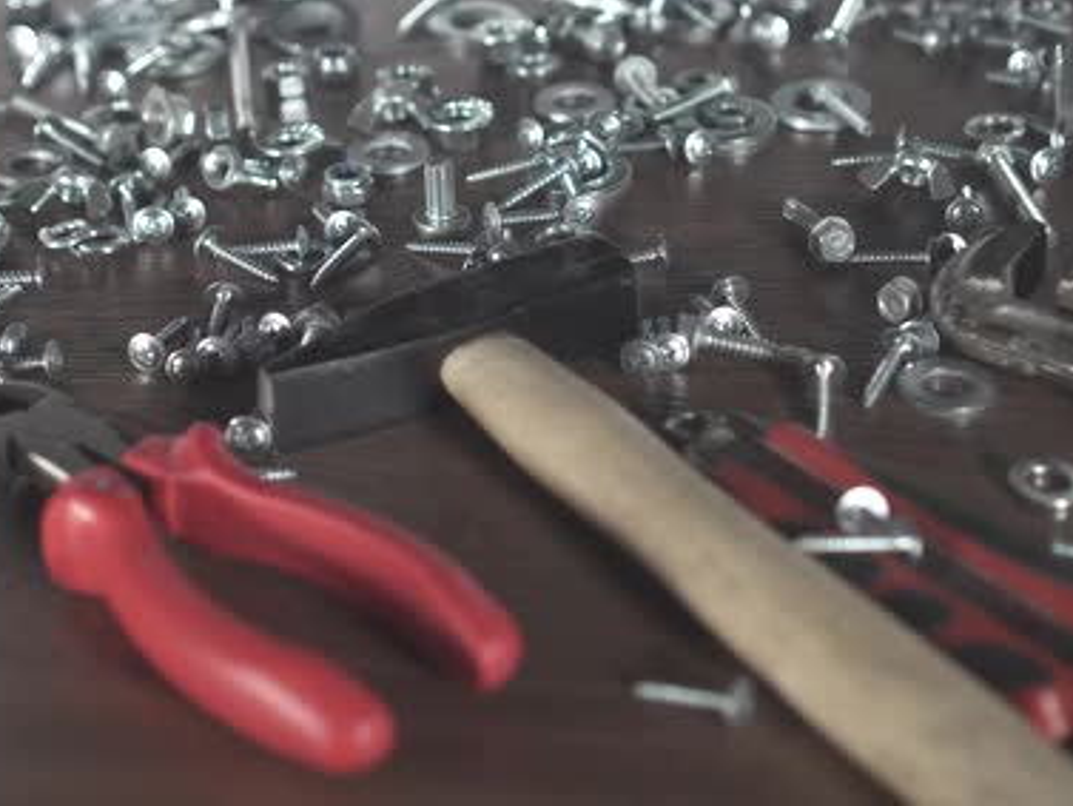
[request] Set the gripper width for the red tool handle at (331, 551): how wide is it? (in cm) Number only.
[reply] 1.9
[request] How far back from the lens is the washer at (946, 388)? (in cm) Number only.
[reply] 71.6
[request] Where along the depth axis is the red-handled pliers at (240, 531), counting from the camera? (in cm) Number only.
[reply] 64.4
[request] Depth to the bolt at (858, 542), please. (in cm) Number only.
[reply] 63.6
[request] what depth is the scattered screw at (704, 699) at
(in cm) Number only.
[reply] 60.8
